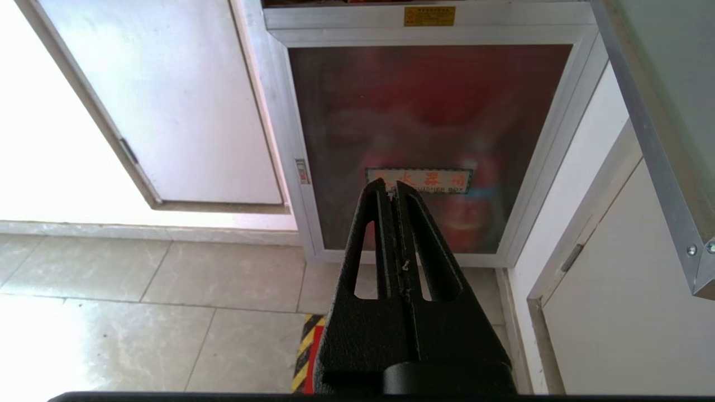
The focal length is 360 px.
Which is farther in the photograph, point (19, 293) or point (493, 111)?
point (19, 293)

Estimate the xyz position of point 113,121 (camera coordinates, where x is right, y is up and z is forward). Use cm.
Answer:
(-77.0, 24.4, 114.4)

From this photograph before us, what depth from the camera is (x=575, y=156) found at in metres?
0.768

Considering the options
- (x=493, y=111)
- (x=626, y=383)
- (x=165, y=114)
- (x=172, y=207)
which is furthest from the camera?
(x=172, y=207)

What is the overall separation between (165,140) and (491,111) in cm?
99.9

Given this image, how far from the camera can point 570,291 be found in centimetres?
81.3

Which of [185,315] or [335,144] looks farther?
[185,315]

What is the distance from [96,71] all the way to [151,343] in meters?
0.858

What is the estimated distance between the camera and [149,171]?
128.8 centimetres

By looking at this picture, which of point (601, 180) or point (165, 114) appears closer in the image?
point (601, 180)

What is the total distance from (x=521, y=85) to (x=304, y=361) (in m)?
0.975

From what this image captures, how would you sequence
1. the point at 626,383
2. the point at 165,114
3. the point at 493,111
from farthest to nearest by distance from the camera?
the point at 165,114, the point at 493,111, the point at 626,383

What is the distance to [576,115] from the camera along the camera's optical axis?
29.16 inches

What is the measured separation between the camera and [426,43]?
683 millimetres

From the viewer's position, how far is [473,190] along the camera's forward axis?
0.944 meters

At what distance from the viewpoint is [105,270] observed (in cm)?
141.0

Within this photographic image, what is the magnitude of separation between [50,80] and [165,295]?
765mm

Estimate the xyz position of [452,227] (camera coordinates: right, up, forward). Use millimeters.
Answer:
(277, -81, 1052)

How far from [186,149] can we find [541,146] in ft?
3.453

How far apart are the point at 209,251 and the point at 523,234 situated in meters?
1.148

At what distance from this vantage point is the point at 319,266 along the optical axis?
136.7 centimetres

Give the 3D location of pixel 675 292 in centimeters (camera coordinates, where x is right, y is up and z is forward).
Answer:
(45.8, -13.5, 51.4)

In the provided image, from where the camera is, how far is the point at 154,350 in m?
1.179
